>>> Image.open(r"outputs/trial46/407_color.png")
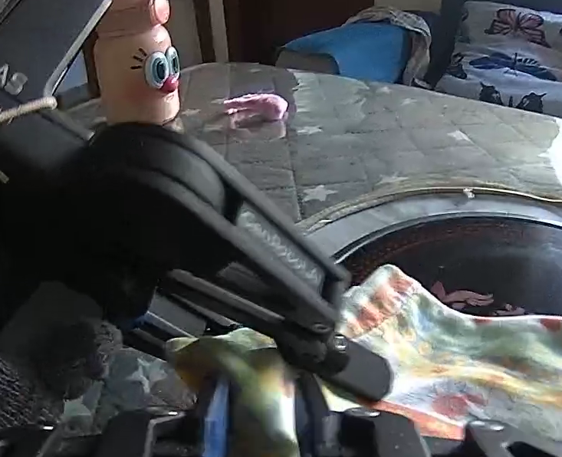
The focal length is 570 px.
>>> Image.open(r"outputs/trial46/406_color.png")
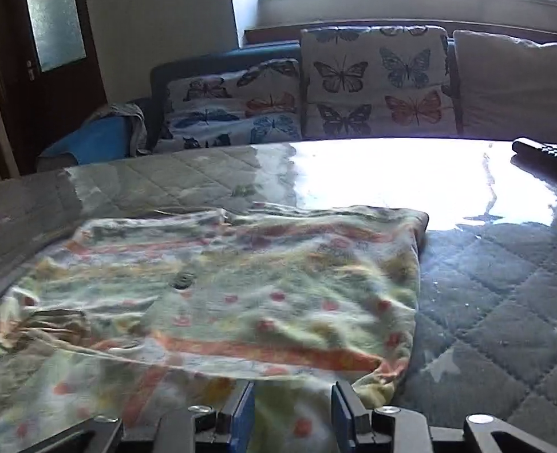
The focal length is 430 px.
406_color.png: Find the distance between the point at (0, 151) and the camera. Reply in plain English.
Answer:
The depth of the point at (0, 151) is 2403mm.
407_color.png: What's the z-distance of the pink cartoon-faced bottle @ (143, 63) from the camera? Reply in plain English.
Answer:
The z-distance from the camera to the pink cartoon-faced bottle @ (143, 63) is 551mm.
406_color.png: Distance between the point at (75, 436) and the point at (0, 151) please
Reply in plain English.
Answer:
The distance from the point at (75, 436) to the point at (0, 151) is 3015mm.
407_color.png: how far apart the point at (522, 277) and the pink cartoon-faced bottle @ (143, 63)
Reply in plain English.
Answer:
Straight-line distance, the point at (522, 277) to the pink cartoon-faced bottle @ (143, 63): 416mm.
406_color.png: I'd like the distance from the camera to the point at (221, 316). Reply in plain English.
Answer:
The point at (221, 316) appears at a camera distance of 266mm.
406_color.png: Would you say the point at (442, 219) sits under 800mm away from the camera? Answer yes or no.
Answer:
Yes
